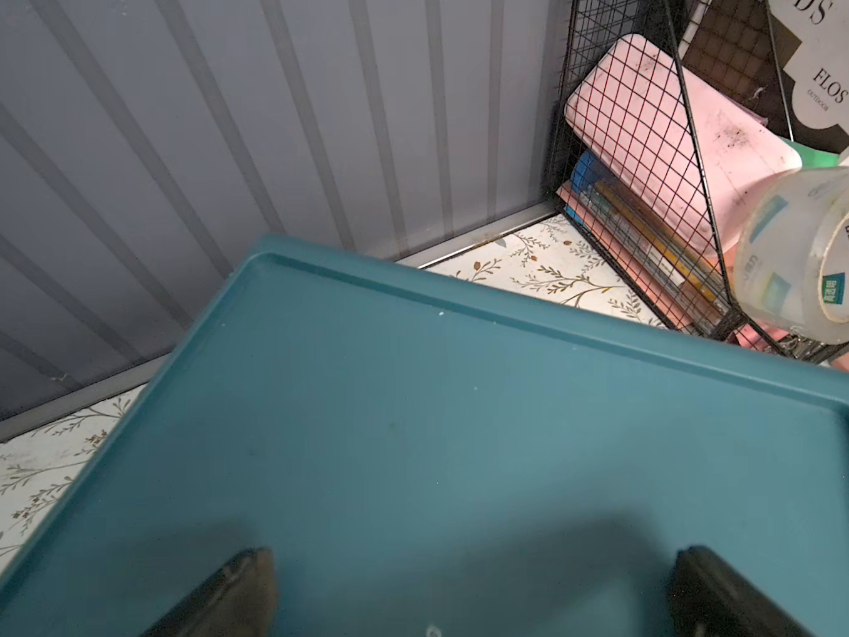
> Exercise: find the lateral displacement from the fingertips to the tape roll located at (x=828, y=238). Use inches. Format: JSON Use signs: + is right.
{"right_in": 8.7}
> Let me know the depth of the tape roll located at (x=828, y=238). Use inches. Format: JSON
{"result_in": 10.1}
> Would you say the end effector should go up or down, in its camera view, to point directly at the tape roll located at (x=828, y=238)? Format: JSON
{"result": "up"}
